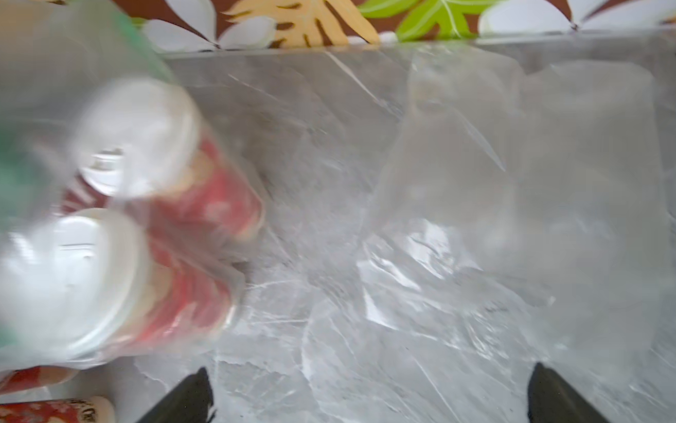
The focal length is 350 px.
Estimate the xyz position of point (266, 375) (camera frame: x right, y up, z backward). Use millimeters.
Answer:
(-70, -154, -363)

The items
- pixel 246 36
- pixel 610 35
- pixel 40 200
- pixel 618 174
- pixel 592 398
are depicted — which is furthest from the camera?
pixel 246 36

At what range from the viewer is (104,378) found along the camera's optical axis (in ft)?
1.331

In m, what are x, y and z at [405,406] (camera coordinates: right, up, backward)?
(0.064, -0.167, -0.324)

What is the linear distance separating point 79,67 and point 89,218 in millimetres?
98

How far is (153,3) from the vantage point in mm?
487

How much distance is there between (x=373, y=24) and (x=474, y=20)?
131 millimetres

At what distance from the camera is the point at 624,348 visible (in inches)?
11.54

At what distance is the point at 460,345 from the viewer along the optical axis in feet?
1.073

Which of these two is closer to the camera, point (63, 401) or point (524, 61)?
point (63, 401)

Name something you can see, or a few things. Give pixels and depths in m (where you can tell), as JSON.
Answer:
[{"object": "bagged cups", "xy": [125, 219], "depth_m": 0.246}, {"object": "clear bag", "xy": [510, 189]}]

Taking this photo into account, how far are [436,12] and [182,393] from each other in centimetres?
46.4

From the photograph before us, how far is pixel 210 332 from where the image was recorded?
35.1 cm

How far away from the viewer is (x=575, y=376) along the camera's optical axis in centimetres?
29.7

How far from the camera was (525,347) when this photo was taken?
31.3 centimetres

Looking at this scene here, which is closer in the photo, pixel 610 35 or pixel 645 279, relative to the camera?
pixel 645 279

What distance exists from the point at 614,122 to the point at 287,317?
401 millimetres

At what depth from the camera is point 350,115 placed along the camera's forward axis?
43.4 cm
